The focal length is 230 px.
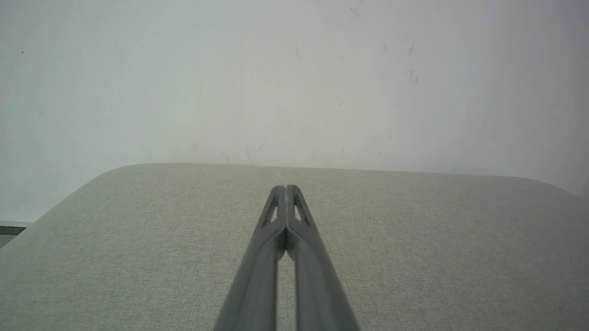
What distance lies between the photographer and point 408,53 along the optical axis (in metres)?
0.515

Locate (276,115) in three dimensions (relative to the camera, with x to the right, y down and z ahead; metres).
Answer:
(-0.041, -0.113, 0.584)

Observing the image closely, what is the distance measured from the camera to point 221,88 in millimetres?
545

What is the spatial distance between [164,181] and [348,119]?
0.446 metres

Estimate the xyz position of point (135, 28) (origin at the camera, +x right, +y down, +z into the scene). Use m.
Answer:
(-0.339, -0.284, 0.472)

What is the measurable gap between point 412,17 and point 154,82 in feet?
1.986

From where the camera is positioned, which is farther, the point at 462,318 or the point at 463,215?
the point at 463,215

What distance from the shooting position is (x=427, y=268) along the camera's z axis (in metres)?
0.247

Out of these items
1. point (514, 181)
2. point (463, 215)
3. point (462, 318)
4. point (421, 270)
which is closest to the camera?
point (462, 318)

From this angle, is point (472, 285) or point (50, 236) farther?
point (50, 236)

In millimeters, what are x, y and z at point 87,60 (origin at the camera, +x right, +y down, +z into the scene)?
(-475, -230, 501)

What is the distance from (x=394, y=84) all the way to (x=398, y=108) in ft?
0.213

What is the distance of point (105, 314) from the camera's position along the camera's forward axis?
0.197 metres

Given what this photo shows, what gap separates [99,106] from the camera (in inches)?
21.97

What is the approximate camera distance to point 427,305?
0.696 ft

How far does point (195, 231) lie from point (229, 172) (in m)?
0.175

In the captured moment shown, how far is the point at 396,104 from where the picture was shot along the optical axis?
57.7cm

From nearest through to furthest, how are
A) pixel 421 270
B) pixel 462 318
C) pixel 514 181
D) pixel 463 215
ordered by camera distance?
pixel 462 318
pixel 421 270
pixel 463 215
pixel 514 181

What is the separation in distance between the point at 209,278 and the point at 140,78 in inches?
20.26

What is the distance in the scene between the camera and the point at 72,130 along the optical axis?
0.588m

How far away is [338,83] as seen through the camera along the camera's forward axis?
0.546 meters

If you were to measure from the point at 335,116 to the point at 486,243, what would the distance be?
0.404m

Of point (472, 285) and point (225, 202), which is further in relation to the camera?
point (225, 202)
